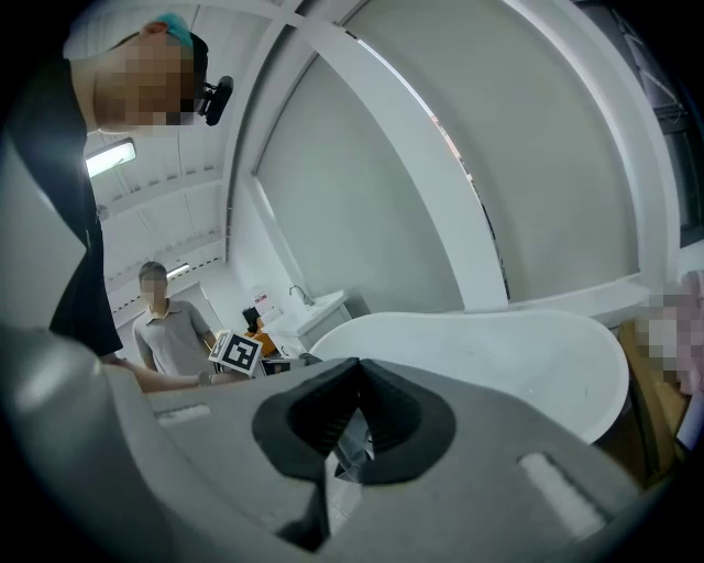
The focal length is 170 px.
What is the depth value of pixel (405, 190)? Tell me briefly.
863 mm, roughly.

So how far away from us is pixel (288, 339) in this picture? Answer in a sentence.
It's about 1196 mm away.

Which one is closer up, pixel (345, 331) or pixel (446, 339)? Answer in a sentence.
It looks like pixel (446, 339) is nearer.

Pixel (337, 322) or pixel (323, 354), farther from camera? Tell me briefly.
Pixel (337, 322), by depth.

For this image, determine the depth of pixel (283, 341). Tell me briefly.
Estimated at 1352 mm.

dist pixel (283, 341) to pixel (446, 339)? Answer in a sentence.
The distance is about 1268 mm.

